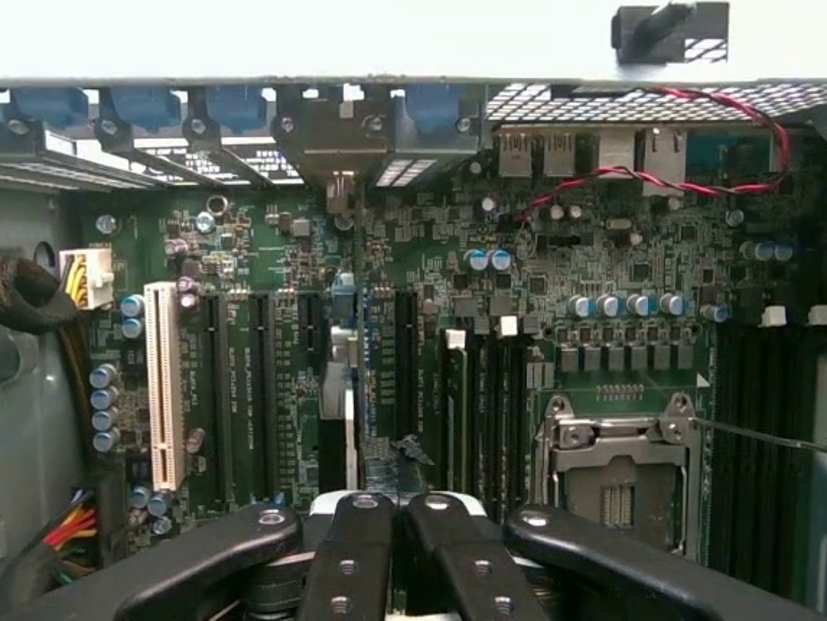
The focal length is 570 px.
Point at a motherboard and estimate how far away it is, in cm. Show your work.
Pixel: (443, 338)
Edges: (91, 334), (716, 349)
Size in the image = sqrt((716 - 91)**2 + (349 - 334)**2) = 625 px
Actual size ~ 27.3 cm
Distance from the camera = focal length * actual size / size in the image = 570 * 27.3 / 625 = 24.9 cm
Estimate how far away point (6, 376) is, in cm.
19.6
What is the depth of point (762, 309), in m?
0.238
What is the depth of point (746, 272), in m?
0.249
